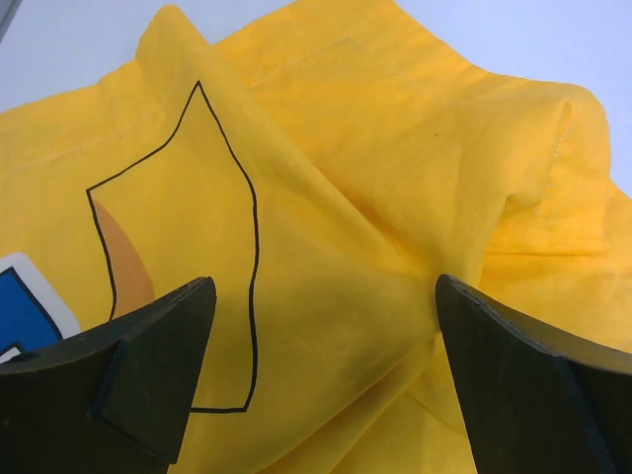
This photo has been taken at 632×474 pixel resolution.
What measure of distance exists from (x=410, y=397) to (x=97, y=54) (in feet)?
0.929

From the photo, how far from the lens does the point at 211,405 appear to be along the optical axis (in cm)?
16.7

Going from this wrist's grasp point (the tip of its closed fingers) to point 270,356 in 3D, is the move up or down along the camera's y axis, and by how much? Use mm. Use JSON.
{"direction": "down", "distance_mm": 32}

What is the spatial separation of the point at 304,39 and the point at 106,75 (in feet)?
0.425

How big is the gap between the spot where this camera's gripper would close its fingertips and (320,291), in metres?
0.015

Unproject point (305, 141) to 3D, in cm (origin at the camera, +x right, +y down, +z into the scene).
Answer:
(-0.9, -5.5, 22.2)

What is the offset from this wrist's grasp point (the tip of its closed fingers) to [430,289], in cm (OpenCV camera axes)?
(4.3, 0.2, 0.5)

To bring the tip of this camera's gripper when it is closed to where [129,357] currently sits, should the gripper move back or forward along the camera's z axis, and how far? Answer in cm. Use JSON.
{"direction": "back", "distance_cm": 6.2}

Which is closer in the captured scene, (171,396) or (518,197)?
(171,396)

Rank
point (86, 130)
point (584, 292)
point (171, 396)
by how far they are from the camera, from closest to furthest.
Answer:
point (171, 396)
point (584, 292)
point (86, 130)

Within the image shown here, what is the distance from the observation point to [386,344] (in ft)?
0.506

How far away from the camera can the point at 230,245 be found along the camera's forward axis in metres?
0.189

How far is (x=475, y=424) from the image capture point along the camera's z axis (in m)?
0.111

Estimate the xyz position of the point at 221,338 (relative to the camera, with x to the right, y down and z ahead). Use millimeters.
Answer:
(-45, 46, 176)

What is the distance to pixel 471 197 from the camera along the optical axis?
15.2cm

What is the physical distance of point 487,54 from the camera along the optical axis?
0.833ft

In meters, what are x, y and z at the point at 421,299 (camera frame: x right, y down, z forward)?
(0.040, 0.025, 0.153)

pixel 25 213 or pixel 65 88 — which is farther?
pixel 65 88

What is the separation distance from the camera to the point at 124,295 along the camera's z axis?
187 mm

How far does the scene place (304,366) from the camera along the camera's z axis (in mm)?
161

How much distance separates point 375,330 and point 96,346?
0.102 meters

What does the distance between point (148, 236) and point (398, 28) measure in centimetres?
21.0

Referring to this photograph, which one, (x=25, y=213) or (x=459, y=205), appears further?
(x=25, y=213)

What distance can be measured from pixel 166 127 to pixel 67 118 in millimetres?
63

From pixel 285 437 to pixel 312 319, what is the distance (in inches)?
1.92

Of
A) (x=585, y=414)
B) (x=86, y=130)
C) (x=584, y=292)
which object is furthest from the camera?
(x=86, y=130)

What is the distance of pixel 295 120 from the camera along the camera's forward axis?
22.8cm
